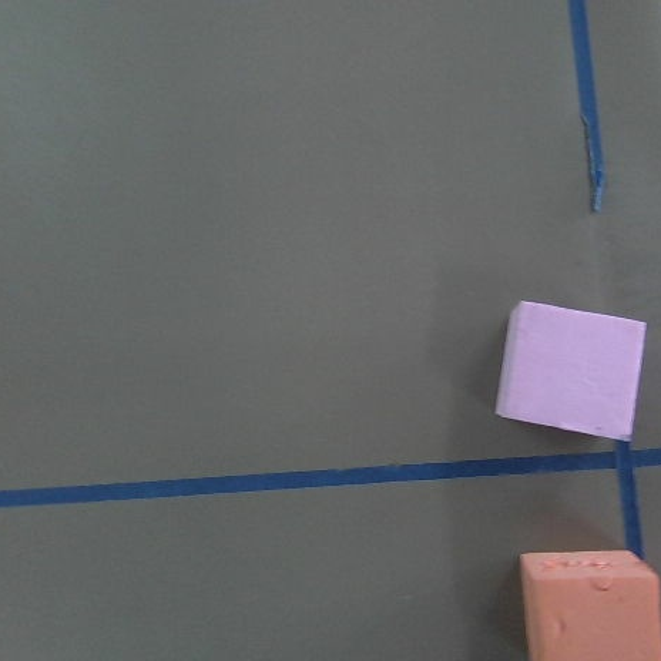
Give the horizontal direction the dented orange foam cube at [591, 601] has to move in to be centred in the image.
Left.

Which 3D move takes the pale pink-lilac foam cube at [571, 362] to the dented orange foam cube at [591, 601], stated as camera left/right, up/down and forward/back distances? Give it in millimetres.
Right by 5 mm, then down by 112 mm, then back by 19 mm.

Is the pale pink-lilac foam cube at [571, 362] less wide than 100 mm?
Yes.

